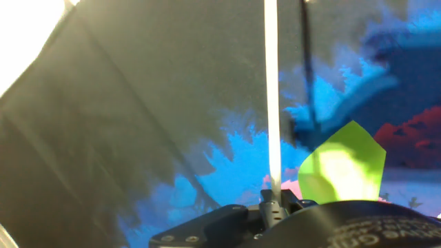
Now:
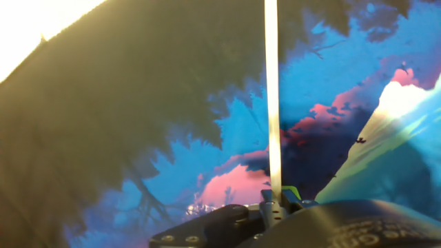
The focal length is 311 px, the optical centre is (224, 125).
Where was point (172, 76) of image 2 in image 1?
[227, 46]
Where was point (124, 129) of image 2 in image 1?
[171, 116]
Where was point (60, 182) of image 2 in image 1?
[109, 172]
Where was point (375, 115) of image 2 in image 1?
out of view
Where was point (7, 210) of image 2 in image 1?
[63, 196]
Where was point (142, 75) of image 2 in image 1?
[188, 47]
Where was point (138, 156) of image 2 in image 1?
[189, 149]
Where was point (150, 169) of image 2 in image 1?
[205, 166]
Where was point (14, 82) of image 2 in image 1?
[47, 60]
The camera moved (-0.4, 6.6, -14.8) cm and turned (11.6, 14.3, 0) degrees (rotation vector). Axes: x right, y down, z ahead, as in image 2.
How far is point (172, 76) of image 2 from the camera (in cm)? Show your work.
Match in image 1: (227, 46)
Lens distortion: small
With the camera's turn undone = (227, 46) rotated by (-11.6, -14.3, 0) degrees = (149, 110)
Shift in y = 110 - 76 = 34 px
Pixels from centre = 110 - 125 = -15 px
Depth = (focal length × move down - pixels from centre × move ahead) / shift = (311 × 6.6 - (-15) × (-14.8)) / 34 = (2052.6 - 222) / 34 = 1830.6 / 34 = 53.8 cm
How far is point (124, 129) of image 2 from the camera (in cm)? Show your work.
Match in image 1: (171, 116)
Lens distortion: small
With the camera's turn undone = (171, 116) rotated by (-11.6, -14.3, 0) degrees = (84, 182)
Shift in y = 182 - 129 = 53 px
Pixels from centre = 182 - 125 = 57 px
Depth = (focal length × move down - pixels from centre × move ahead) / shift = (311 × 6.6 - 57 × (-14.8)) / 53 = (2052.6 - (-843.6)) / 53 = 2896.2 / 53 = 54.6 cm
